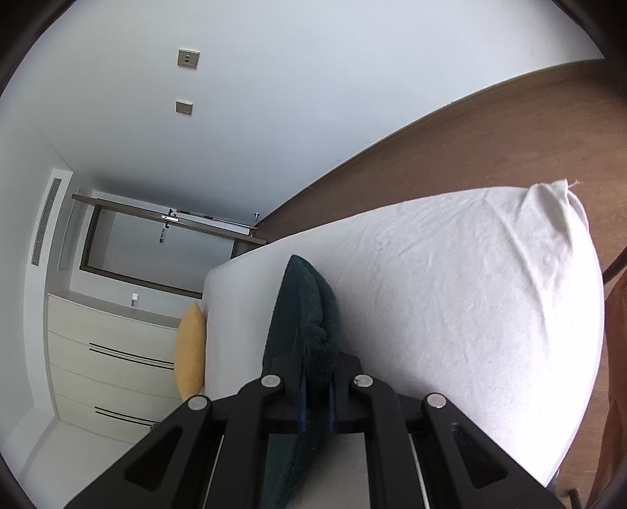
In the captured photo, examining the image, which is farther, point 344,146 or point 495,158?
point 344,146

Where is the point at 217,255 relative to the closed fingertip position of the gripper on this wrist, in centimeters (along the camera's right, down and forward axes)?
(-151.5, -31.0, 334.0)

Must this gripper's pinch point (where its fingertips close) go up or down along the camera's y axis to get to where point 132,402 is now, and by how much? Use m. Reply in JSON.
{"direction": "down", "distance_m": 1.300}

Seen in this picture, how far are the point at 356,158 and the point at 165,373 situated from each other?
2.47 meters

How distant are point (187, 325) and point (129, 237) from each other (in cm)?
315.0

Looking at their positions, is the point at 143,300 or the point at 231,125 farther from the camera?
the point at 143,300

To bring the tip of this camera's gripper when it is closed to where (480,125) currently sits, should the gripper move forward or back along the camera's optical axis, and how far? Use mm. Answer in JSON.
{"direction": "forward", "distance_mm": 400}

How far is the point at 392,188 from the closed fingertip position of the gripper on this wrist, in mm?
895

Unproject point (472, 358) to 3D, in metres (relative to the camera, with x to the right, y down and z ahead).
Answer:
(0.057, 0.032, 0.070)

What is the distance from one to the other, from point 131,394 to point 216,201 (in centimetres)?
213.1

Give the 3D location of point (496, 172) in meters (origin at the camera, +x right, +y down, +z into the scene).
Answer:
(0.513, -0.285, 0.494)

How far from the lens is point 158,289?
2.35m

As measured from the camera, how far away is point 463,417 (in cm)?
5.1

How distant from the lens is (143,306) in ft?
7.21

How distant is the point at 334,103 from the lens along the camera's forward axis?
2.584ft

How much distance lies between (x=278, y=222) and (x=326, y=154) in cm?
96.9

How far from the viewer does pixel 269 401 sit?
0.220 feet

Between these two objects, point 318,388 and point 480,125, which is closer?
point 318,388

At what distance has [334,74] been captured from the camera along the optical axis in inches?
25.26

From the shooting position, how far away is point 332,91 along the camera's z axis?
72.8 centimetres

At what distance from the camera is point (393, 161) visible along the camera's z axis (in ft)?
2.93

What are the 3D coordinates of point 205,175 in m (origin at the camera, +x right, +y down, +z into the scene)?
(-0.794, -0.700, 1.490)

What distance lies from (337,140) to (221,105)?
0.58 meters

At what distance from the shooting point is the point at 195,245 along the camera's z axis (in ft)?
10.93

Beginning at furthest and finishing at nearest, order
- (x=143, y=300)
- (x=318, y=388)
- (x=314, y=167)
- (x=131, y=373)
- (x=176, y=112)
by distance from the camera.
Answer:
(x=143, y=300) → (x=131, y=373) → (x=314, y=167) → (x=176, y=112) → (x=318, y=388)

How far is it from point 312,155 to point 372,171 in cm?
35.8

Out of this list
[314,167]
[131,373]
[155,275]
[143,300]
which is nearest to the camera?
[314,167]
